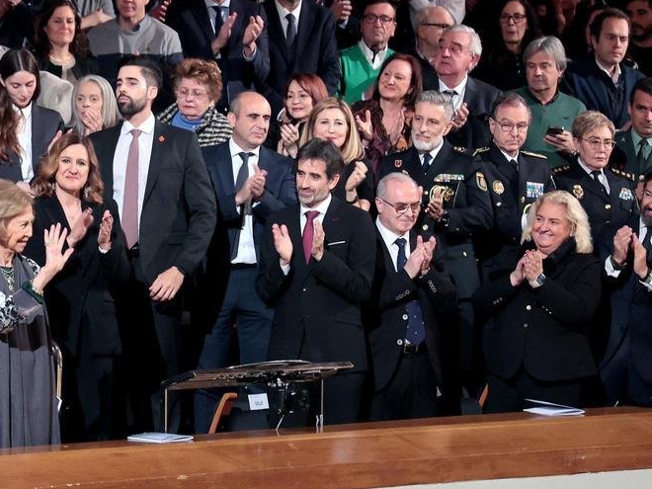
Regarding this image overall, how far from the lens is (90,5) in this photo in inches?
558

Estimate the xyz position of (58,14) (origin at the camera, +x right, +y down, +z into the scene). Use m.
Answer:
(-1.11, -0.96, 12.85)

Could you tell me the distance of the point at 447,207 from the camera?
1214cm

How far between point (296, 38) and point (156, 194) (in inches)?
106

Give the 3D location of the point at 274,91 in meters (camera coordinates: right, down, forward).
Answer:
(-0.23, -0.69, 14.02)

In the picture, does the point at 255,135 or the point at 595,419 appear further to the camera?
the point at 255,135

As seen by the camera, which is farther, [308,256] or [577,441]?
[308,256]

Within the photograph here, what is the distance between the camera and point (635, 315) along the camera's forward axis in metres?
11.9

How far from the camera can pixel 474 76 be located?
15092 mm

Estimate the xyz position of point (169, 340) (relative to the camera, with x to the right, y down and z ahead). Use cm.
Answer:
(-58, 35, 1146)

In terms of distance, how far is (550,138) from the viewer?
13.1m

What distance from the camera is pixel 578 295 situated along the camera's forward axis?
11.0m

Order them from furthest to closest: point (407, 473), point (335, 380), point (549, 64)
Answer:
point (549, 64) → point (335, 380) → point (407, 473)

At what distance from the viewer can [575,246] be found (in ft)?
36.9

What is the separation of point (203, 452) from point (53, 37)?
222 inches

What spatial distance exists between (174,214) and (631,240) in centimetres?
172

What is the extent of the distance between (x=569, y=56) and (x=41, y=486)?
981cm

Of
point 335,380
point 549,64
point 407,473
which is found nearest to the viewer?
point 407,473

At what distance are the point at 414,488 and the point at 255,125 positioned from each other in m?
4.36

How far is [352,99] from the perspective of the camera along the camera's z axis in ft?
46.2

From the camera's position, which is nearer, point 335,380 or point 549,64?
point 335,380

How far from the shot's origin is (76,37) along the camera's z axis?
13.1 meters

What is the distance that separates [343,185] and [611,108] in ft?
9.43
